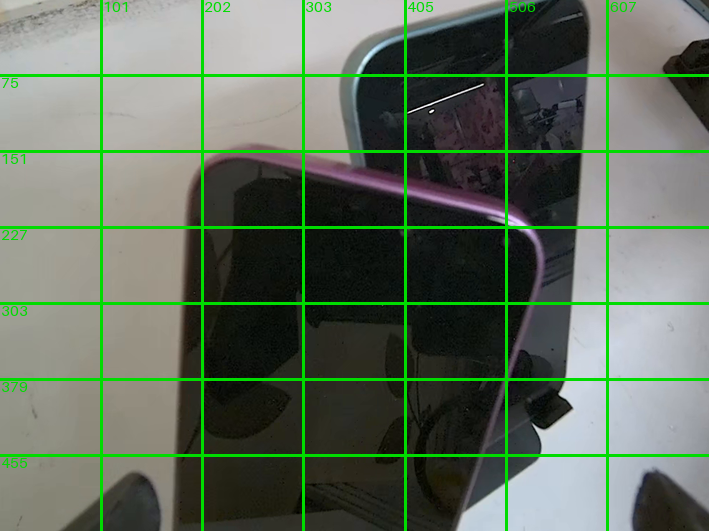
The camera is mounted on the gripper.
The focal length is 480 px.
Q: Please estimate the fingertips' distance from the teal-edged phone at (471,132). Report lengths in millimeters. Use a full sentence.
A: The teal-edged phone at (471,132) lies roughly 79 mm from the fingertips.
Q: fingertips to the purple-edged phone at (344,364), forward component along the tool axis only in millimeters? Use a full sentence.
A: Along where the gripper points, the separation between its tips and the purple-edged phone at (344,364) is 16 mm.
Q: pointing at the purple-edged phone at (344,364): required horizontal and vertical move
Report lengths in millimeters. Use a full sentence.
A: Relative to where the gripper currently aims, the purple-edged phone at (344,364) lies 12 mm to the left and 17 mm up.
